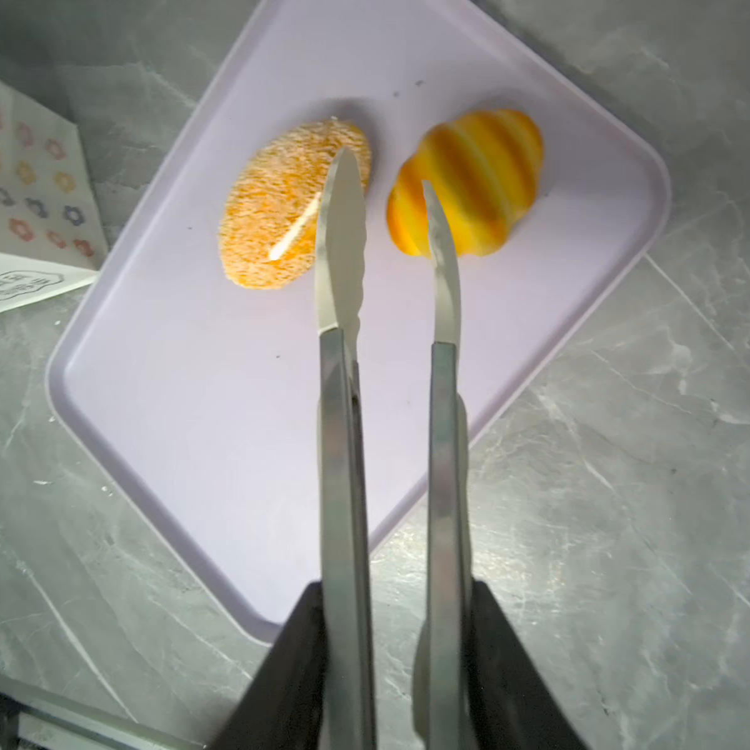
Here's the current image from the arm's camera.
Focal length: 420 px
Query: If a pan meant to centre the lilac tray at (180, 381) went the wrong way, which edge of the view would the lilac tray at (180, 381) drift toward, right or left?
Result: Left.
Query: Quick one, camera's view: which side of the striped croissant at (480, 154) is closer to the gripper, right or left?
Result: Left.
